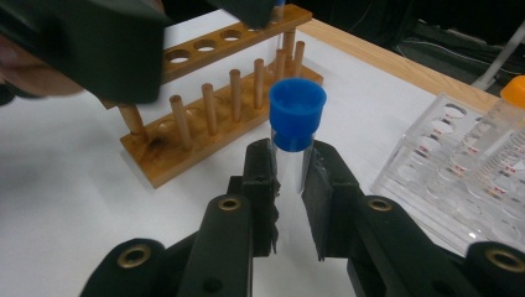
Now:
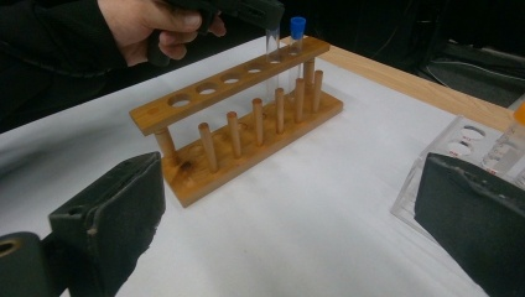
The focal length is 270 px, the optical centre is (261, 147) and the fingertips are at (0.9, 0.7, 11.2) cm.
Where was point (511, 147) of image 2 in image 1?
[491, 126]
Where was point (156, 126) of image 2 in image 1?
[119, 99]
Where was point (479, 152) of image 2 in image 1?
[461, 131]
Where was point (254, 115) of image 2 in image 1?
[231, 88]
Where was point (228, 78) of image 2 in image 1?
[202, 46]
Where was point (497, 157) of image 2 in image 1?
[478, 136]
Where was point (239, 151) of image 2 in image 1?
[215, 127]
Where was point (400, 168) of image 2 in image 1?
[380, 146]
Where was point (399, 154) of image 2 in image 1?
[378, 131]
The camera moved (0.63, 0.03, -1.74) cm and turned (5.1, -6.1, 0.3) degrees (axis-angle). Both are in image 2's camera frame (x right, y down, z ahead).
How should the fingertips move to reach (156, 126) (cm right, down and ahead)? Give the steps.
Same point in image 1: (119, 99)
Lens distortion: small
Without the rotation = (119, 99) rotated by (-5.1, 6.1, -0.3) degrees = (155, 126)
Disparity in x = 155 - 156 = -1 px, too small to triangulate
Depth by eye ≈ 23.5 cm
Right of the camera = (x - centre x) · depth / focal length = (156 - 261) · 23.5 / 270 = -9.1 cm
Down from the camera = (y - centre y) · depth / focal length = (126 - 147) · 23.5 / 270 = -1.8 cm
From the fingertips = (right, down, depth) - fingertips = (-9.1, -1.8, 23.5) - (0.9, 0.7, 11.2) = (-10.0, -2.5, 12.3) cm
Between the fingers? no
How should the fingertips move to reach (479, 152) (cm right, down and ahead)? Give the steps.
Same point in image 1: (461, 131)
Lens distortion: small
Without the rotation = (461, 131) rotated by (-5.1, 6.1, -0.3) degrees = (509, 153)
Disparity in x = 509 - 479 = 30 px
Pixels from centre = 509 - 261 = 248 px
Depth = (focal length · move right - pixels from centre · move ahead) / disparity = (270 · 0.63 - 248 · (-1.74)) / 30 = (170.1 - (-431.52)) / 30 = 601.62 / 30 = 20.1 cm
Right of the camera ≈ 16.4 cm
Down from the camera ≈ 0.4 cm
From the fingertips = (right, down, depth) - fingertips = (16.4, 0.4, 20.1) - (0.9, 0.7, 11.2) = (15.5, -0.3, 8.9) cm
Between the fingers? no
